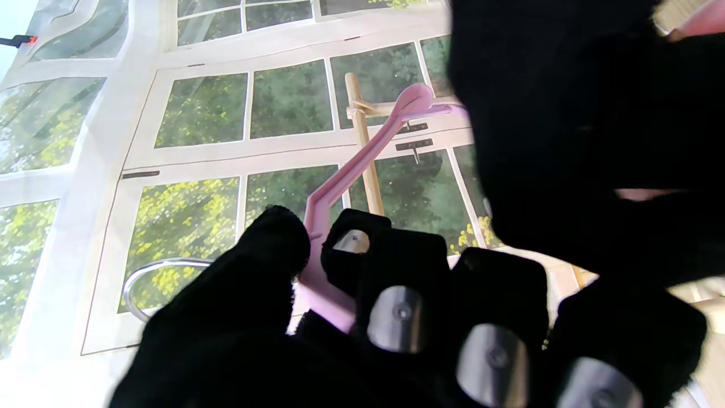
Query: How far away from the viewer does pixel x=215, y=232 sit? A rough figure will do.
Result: Estimated at 52 centimetres.
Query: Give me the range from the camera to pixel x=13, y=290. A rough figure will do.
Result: Roughly 45 centimetres.
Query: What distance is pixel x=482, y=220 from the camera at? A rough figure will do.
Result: Somewhere near 55 centimetres.
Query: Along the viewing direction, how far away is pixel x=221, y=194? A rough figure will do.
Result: Its depth is about 55 centimetres.
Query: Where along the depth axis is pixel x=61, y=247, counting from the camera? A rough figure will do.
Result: About 49 centimetres from the camera.
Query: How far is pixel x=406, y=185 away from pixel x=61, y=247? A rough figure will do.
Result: That's roughly 58 centimetres.
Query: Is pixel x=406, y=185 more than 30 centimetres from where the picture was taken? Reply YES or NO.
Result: YES.
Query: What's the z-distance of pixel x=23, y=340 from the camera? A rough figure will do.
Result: It's roughly 43 centimetres from the lens.
